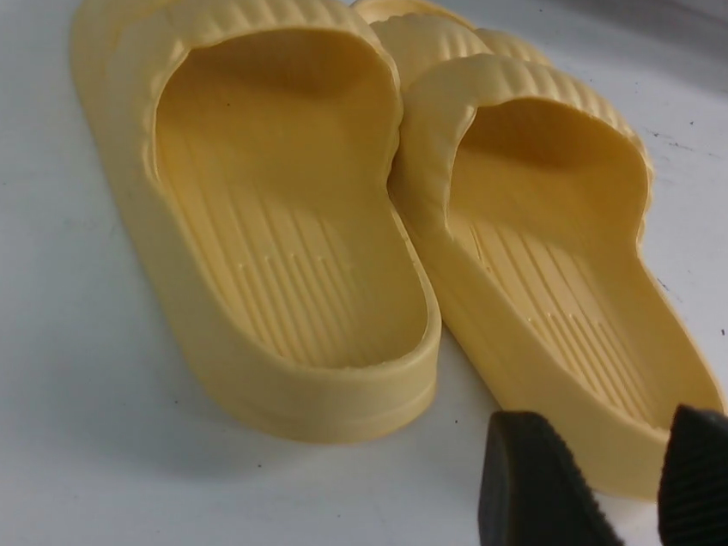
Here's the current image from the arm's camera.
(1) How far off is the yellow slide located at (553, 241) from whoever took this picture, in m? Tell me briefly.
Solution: About 0.301 meters.
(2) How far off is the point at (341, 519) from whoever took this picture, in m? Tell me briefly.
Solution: About 0.211 meters.
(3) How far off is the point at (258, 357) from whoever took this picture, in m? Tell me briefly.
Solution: About 0.193 meters.
